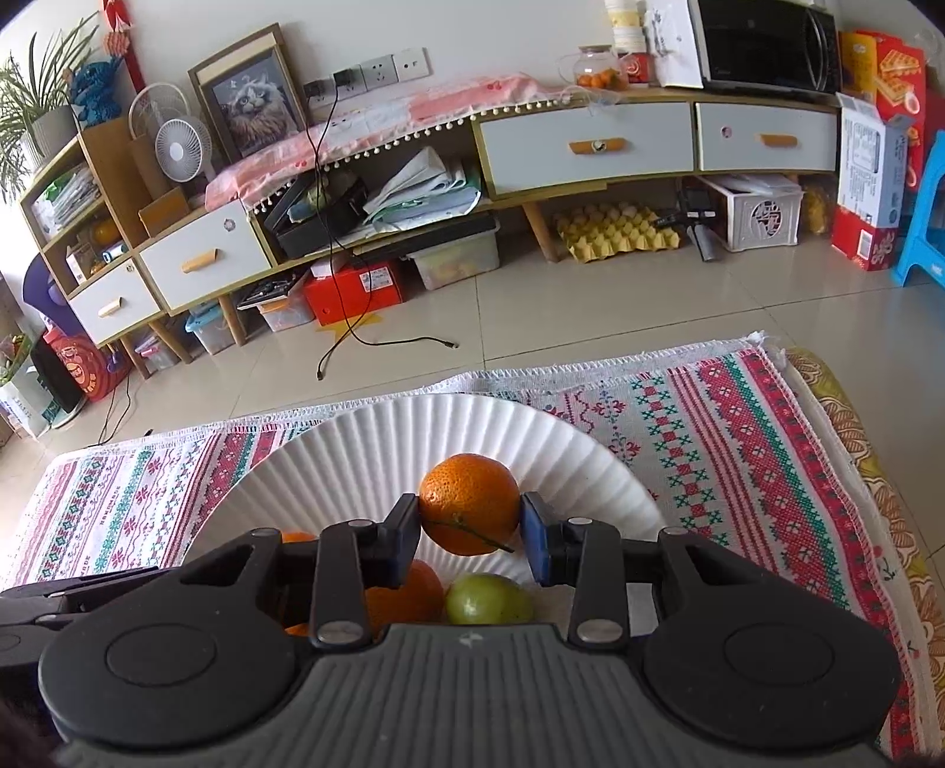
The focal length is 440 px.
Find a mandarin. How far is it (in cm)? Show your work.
Pixel: (467, 494)
Edges: (468, 454), (468, 555)
Size in the image = 555 - 454 = 101 px
True size ~ 3.3 cm
Distance from the camera = focal length * true size / size in the image = 440 * 3.3 / 101 = 14.4 cm
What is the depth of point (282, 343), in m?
1.078
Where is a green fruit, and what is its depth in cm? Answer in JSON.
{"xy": [477, 598], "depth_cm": 13.5}
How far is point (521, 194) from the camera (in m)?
0.873
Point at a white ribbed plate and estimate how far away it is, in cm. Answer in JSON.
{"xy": [352, 465], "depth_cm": 20.4}
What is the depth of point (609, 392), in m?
0.233
